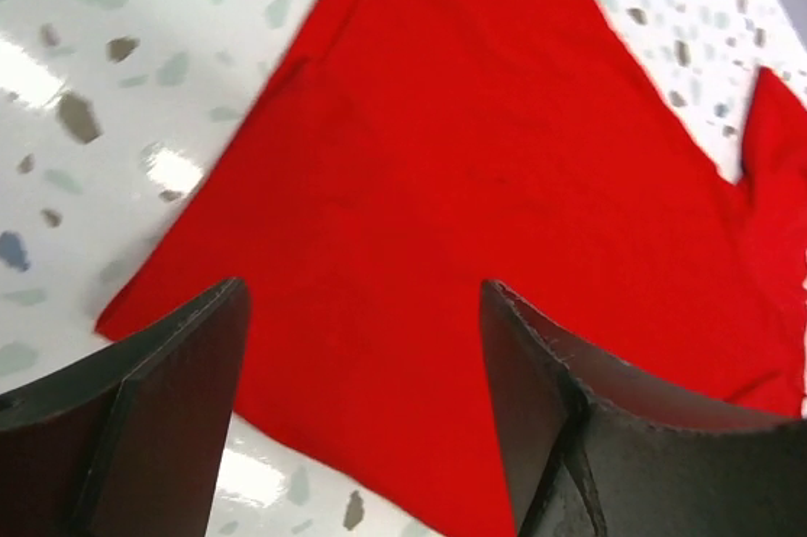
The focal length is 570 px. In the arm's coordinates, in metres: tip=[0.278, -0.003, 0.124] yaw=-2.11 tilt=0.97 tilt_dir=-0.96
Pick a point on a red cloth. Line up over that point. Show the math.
Red cloth: pixel (457, 128)
Where the gripper would land: (232, 253)
Gap right in the image ≈ 0.127 m
Gap up in the image ≈ 0.066 m
Image right, in the arm's axes = (cos(yaw), sin(yaw)) = (cos(-2.11), sin(-2.11)) = (-0.513, -0.858)
Image up, in the arm's axes = (-sin(yaw), cos(yaw)) = (0.858, -0.513)
Move = gap right × image right + gap up × image up = 0.127 × (-0.513, -0.858) + 0.066 × (0.858, -0.513) = (-0.009, -0.143) m
Goal = tip + move = (0.278, -0.003) + (-0.009, -0.143) = (0.269, -0.146) m
Distance to move = √((-0.009)² + (-0.143)²) = 0.143 m
Lined up to begin with (within 0.02 m)? 0.143 ≥ 0.02, so no
